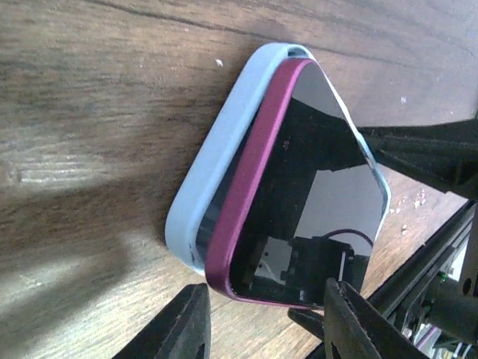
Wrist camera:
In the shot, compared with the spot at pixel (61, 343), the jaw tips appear higher.
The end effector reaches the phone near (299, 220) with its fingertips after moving 10 mm right, 11 mm up and 23 mm forward.
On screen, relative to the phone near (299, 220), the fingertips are lower.
